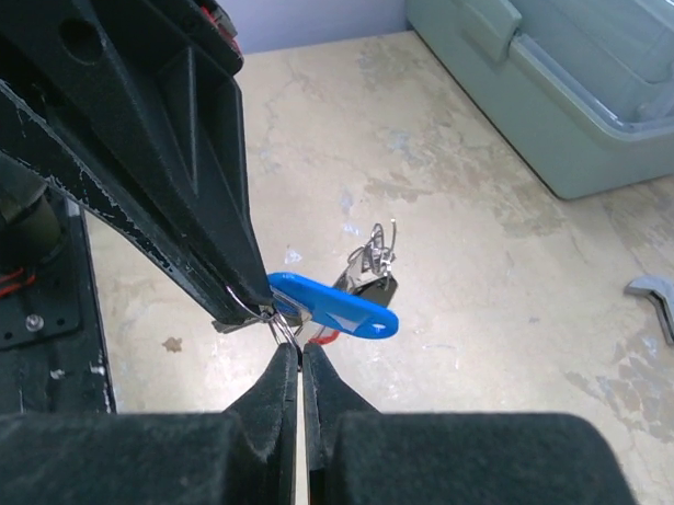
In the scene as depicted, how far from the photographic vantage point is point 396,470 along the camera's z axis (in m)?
0.032

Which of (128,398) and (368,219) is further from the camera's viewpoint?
(368,219)

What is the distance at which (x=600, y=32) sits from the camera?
452 millimetres

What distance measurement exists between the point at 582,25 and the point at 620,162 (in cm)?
13.9

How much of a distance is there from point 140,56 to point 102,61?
0.034m

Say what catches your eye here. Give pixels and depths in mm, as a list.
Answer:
- blue-tag key [333,306]: 149 mm

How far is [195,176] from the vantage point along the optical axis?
12.8 centimetres

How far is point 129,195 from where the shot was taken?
119 millimetres

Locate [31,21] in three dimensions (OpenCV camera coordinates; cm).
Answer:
(-6.4, -4.8, 9.5)

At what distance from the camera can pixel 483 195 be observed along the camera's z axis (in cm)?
54.1

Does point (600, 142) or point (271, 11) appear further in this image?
point (271, 11)

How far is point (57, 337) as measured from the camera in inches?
14.85

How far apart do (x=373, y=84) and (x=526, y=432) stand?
25.54 inches

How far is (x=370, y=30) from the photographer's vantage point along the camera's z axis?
73.0 cm

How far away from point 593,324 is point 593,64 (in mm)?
247

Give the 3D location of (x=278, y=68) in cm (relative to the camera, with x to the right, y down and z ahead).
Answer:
(-7.9, -24.6, 63.5)

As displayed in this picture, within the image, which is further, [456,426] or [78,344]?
[78,344]

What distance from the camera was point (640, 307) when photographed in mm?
477
